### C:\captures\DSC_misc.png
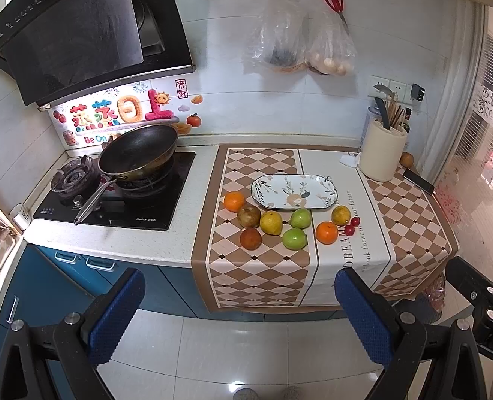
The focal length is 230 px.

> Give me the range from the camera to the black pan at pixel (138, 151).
Seen from the camera, the black pan at pixel (138, 151) lies at a depth of 82.0 cm.
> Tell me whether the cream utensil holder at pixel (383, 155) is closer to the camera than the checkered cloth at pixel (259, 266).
nope
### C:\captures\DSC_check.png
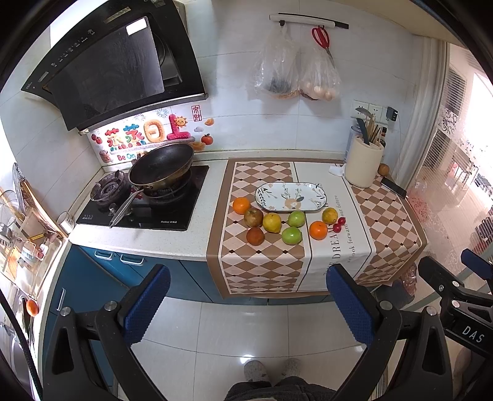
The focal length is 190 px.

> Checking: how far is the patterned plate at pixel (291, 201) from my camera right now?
Seen from the camera, the patterned plate at pixel (291, 201) lies at a depth of 71.7 cm.
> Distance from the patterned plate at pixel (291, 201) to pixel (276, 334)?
The distance of pixel (276, 334) from the patterned plate at pixel (291, 201) is about 89.1 cm.
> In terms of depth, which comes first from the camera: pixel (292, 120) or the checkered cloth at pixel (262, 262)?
Of pixel (292, 120) and the checkered cloth at pixel (262, 262), the camera is closer to the checkered cloth at pixel (262, 262).
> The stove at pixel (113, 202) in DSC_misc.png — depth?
The stove at pixel (113, 202) in DSC_misc.png sits 74.0 cm from the camera.
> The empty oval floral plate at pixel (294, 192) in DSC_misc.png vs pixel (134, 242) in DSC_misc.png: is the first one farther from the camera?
yep
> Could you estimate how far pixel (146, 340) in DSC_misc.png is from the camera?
As far as I can tell, pixel (146, 340) in DSC_misc.png is 106.2 cm from the camera.
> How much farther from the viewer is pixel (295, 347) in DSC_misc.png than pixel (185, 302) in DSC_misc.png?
Along the viewing axis, pixel (295, 347) in DSC_misc.png lies beyond pixel (185, 302) in DSC_misc.png by 15.6 cm.
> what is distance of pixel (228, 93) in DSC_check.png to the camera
Pixel (228, 93) in DSC_check.png sits 71.9 cm from the camera.
